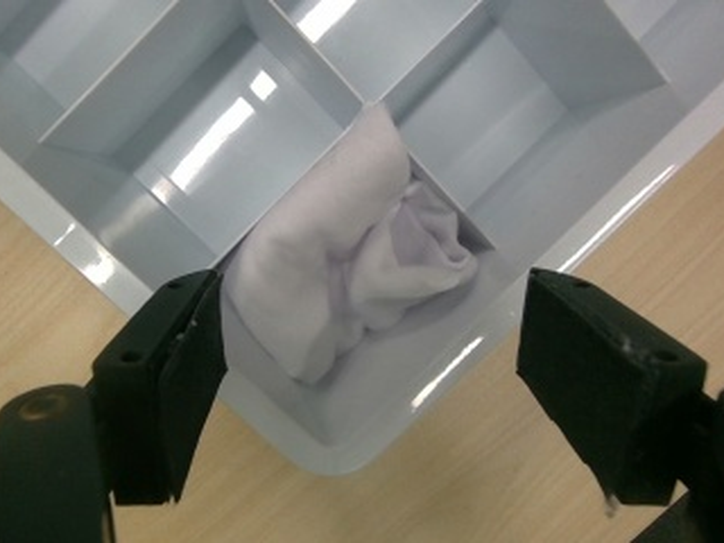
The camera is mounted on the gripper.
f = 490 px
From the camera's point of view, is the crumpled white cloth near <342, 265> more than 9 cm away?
Yes
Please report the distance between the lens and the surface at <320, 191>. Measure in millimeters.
About 142 mm
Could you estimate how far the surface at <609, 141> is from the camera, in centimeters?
About 15.6 cm
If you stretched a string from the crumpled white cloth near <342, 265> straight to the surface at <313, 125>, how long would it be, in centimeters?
About 7.3 cm
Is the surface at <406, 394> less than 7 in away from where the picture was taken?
Yes
